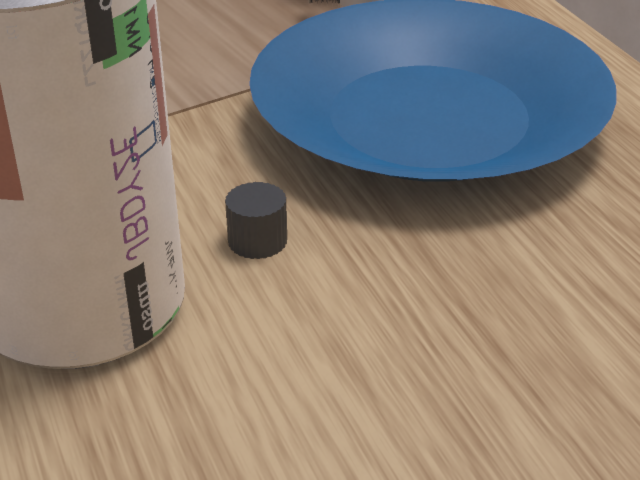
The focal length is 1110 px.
Operator: For the log: distance between the plate near (433, 89) and the cap near (256, 220)? Answer in a sentence.
Robot: It comes to 0.126 meters.
Operator: Is it the case that the cap near (256, 220) is closer to the camera than the plate near (433, 89)? Yes or no?
Robot: yes
Operator: When you look at this photo, can you tell me which of the two, the point at (616, 31) or the point at (357, 325), is positioned farther away from the camera that took it? Answer in a sentence.
Robot: The point at (616, 31), it's more distant.
Operator: Which object has the greater depth, the point at (400, 298) or the point at (519, 0)? Answer in a sentence.
Robot: The point at (519, 0), it's more distant.
Operator: 0.5 meters — is the point at (379, 358) closer than that to the camera? Yes or no?
Robot: yes
Operator: Estimate how far from the lens the point at (459, 145) is. Answer in a sentence.
Robot: The camera is 0.419 meters from the point at (459, 145).
Operator: is the point at (67, 183) closer than 0.4 meters to the camera
Yes or no?
Robot: yes
Operator: Tell me how far it is between the point at (519, 0) and the point at (357, 325). Answer in a sentence.
Robot: The distance is about 0.246 meters.
